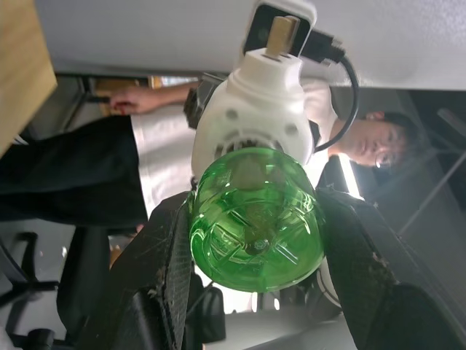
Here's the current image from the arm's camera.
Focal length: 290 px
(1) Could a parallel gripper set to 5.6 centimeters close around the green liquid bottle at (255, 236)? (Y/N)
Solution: Y
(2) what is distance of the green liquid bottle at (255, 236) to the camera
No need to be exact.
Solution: 9 centimeters
